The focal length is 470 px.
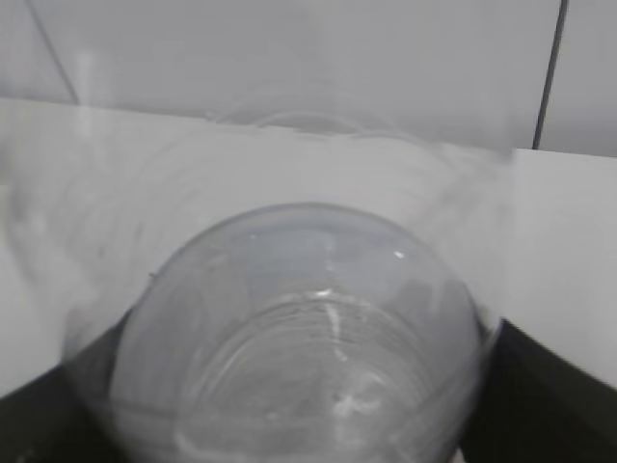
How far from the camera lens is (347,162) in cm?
33.9

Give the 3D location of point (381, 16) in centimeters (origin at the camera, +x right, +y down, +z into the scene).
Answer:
(4.5, -12.6, 30.5)

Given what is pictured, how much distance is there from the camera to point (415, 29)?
11.95 inches

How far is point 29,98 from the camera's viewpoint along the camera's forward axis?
1.615 ft

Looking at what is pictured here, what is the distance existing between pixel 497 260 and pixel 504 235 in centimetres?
1.9

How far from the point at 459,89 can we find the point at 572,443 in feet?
0.94

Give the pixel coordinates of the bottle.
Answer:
(298, 357)

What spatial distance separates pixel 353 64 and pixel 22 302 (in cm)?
25.8

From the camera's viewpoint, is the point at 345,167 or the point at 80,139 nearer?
the point at 345,167

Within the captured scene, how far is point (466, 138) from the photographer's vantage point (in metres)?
0.34

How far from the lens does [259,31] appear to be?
344mm

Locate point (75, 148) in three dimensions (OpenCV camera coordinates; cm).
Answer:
(-19.7, -5.5, 39.9)

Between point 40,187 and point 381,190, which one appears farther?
point 40,187

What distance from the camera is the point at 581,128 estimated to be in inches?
12.23

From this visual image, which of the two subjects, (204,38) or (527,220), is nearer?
(527,220)

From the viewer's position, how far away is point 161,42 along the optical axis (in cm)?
38.3

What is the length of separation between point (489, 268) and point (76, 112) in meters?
0.39

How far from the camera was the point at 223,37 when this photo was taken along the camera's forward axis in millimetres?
358
